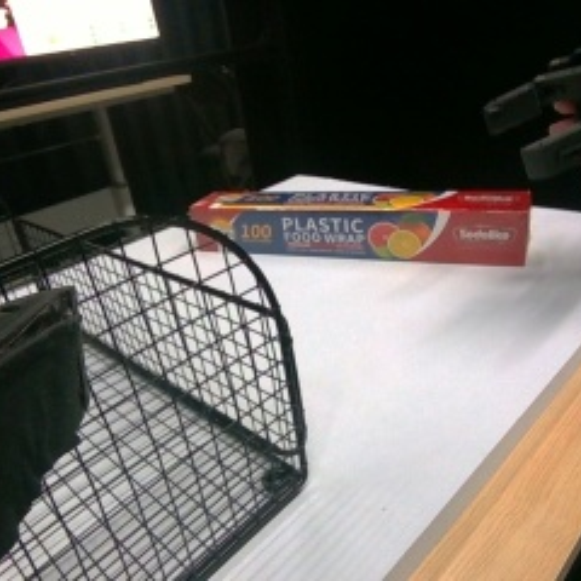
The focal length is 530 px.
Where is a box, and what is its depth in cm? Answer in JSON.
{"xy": [461, 226], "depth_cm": 46.5}
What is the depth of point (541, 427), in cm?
31.2
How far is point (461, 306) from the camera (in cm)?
41.6
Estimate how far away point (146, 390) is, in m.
0.368
